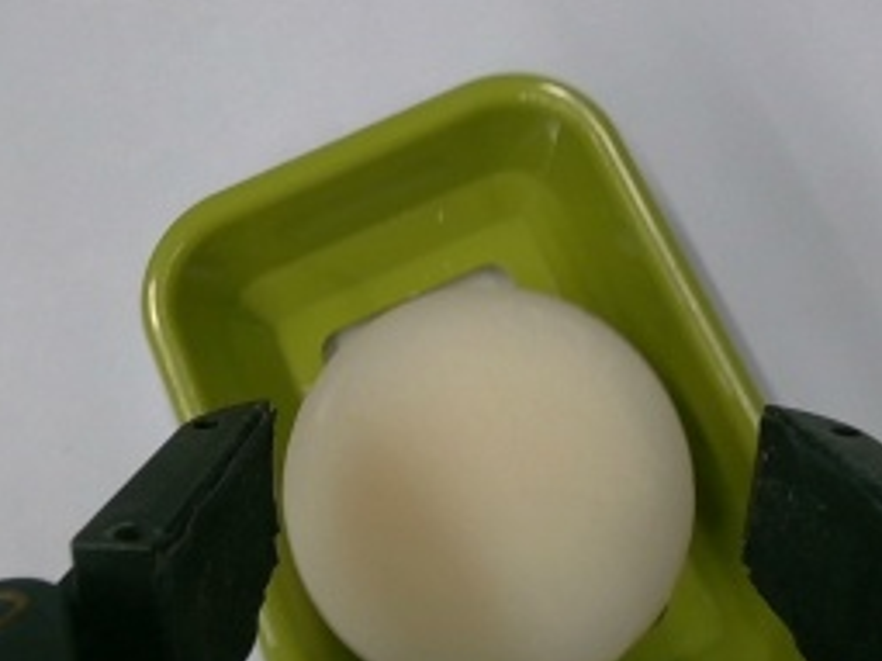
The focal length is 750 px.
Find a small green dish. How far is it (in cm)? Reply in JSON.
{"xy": [226, 275], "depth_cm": 14.5}
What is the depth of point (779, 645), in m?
0.128
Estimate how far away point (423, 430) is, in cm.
11.2
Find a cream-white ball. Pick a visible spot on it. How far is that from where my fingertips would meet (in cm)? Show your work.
Where the fingertips would meet: at (497, 437), depth ≈ 11.2 cm
Cream-white ball: at (489, 489), depth ≈ 11.0 cm
Ahead = object depth − fingertip depth = 11.0 − 11.2 = -0.2 cm
Right of the fingertips ≈ -0.1 cm
Down from the fingertips ≈ 0.7 cm
Total distance = √(ahead² + right² + down²) = √((-0.2)² + (-0.1)² + 0.7²) = 0.7 cm
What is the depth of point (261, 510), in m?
0.084
